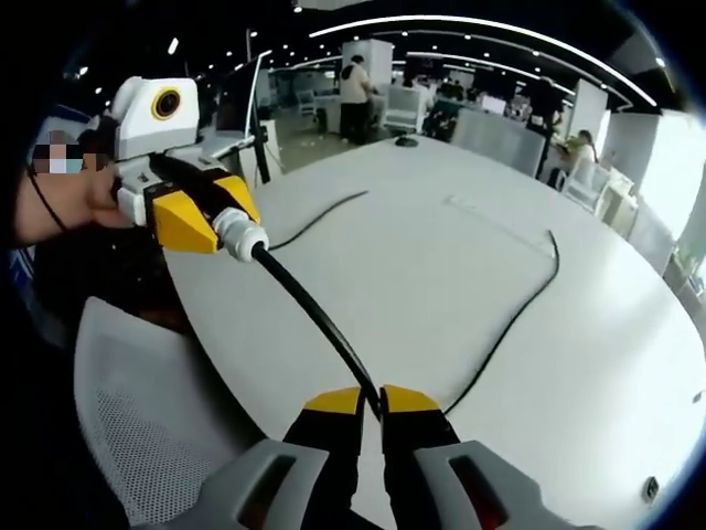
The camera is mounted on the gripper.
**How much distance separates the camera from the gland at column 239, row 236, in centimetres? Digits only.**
9

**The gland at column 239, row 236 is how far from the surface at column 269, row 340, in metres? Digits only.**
0.22

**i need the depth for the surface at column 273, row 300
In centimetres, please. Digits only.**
32

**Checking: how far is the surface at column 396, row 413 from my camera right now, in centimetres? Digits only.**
8

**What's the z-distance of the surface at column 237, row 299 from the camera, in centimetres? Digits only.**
32

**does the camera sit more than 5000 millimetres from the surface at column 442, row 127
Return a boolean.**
False

